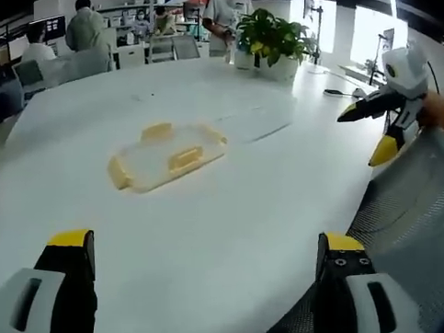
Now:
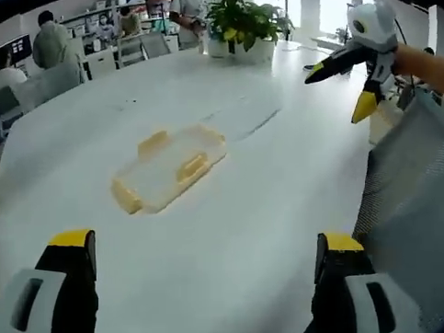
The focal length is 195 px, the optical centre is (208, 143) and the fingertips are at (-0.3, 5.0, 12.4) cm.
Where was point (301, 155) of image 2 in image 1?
[301, 169]
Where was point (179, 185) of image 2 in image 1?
[170, 173]
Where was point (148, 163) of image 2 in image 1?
[147, 148]
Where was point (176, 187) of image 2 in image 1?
[168, 174]
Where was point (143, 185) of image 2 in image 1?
[137, 166]
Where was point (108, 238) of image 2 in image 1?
[93, 209]
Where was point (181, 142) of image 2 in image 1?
[183, 135]
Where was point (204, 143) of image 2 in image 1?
[205, 140]
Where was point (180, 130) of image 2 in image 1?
[186, 125]
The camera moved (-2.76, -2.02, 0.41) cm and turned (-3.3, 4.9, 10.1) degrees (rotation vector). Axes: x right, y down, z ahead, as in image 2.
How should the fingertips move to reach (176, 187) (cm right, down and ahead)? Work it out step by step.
Match in image 1: (168, 174)
Lens distortion: small
With the camera's turn undone = (168, 174) rotated by (3.3, -4.9, -10.1) degrees = (156, 171)
Shift in x = 156 − 176 = -20 px
Pixels from centre = 156 − 208 = -52 px
Depth = (focal length × move right − pixels from centre × move ahead) ÷ shift = (195 × (-2.76) − (-52) × 0.41) ÷ (-20) = (-538.2 − (-21.32)) ÷ (-20) = -516.88 ÷ (-20) = 25.8 cm
Right of the camera ≈ -4.3 cm
Down from the camera ≈ 6.0 cm
Offset = (right, down, depth) − fingertips = (-4.3, 6.0, 25.8) − (-0.3, 5.0, 12.4) = (-4.0, 1.0, 13.4) cm
Between the fingers? no
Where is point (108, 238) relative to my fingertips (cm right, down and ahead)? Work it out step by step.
Match in image 1: (93, 209)
Lens distortion: significant, but it mostly cancels in the depth
With the camera's turn undone = (93, 209) rotated by (3.3, -4.9, -10.1) degrees = (85, 221)
Shift in x = 85 − 108 = -23 px
Pixels from centre = 85 − 208 = -123 px
Depth = (focal length × move right − pixels from centre × move ahead) ÷ shift = (195 × (-2.76) − (-123) × 0.41) ÷ (-23) = (-538.2 − (-50.43)) ÷ (-23) = -487.77 ÷ (-23) = 21.2 cm
Right of the camera ≈ -13.4 cm
Down from the camera ≈ 12.7 cm
Offset = (right, down, depth) − fingertips = (-13.4, 12.7, 21.2) − (-0.3, 5.0, 12.4) = (-13.1, 7.7, 8.8) cm
Between the fingers? no
